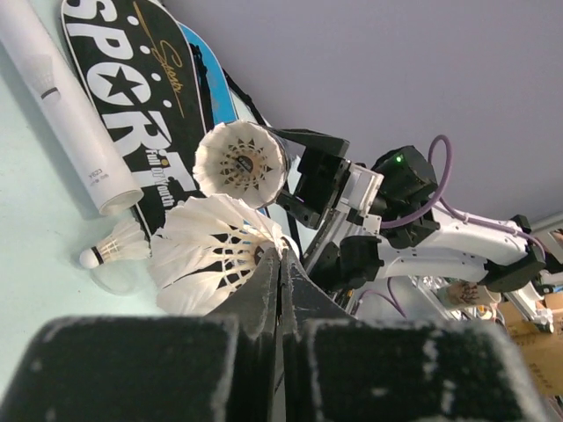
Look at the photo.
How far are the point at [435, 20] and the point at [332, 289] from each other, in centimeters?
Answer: 56.0
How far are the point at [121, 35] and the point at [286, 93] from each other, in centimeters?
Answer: 38.7
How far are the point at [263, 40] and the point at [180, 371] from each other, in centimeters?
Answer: 90.5
